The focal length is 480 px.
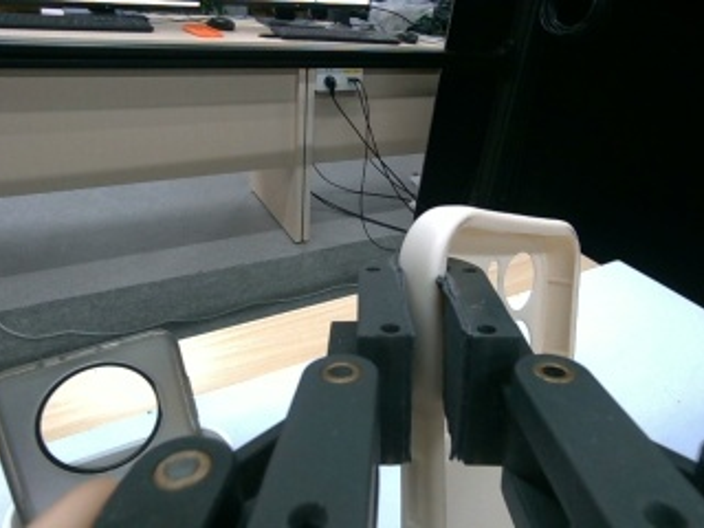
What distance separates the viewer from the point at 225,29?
155.7 centimetres

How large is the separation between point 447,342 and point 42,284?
185.2 cm

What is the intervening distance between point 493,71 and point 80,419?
1.339m

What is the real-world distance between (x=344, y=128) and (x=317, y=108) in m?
0.127

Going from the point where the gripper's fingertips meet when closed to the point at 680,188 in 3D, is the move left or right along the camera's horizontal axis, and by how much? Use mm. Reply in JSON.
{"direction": "right", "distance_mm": 721}

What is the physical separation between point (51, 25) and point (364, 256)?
1.205m

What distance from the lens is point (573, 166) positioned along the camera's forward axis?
4.170ft

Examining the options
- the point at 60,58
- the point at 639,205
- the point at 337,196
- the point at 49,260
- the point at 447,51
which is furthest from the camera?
the point at 337,196

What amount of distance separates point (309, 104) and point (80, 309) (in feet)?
3.204

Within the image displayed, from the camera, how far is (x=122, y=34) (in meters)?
1.369

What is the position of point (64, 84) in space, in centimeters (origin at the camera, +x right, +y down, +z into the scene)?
(-77.7, -48.7, 133.3)

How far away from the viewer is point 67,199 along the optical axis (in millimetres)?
2150

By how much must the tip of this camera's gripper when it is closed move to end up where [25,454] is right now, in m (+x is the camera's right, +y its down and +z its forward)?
(-0.156, 0.075, 0.100)

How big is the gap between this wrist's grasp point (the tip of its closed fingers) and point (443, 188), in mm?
1547

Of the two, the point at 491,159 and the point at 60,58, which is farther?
the point at 491,159

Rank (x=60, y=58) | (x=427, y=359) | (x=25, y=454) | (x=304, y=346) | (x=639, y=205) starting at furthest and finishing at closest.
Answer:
(x=639, y=205) > (x=60, y=58) > (x=304, y=346) > (x=25, y=454) > (x=427, y=359)

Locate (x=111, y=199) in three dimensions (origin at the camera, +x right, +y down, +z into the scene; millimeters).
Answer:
(-1066, -289, 2176)

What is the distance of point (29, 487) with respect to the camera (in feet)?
0.703

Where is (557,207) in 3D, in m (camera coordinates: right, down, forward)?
(0.597, -0.162, 1.349)

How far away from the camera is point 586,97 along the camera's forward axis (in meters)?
1.184

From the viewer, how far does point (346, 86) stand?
1.620 metres

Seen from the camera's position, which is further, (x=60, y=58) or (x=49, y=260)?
(x=49, y=260)

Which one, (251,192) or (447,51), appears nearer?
(447,51)

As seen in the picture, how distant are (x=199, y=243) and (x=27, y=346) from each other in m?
0.677

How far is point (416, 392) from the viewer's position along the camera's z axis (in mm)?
96

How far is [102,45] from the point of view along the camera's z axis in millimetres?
938

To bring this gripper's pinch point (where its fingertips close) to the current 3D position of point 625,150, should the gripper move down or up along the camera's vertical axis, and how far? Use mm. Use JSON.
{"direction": "up", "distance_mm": 284}
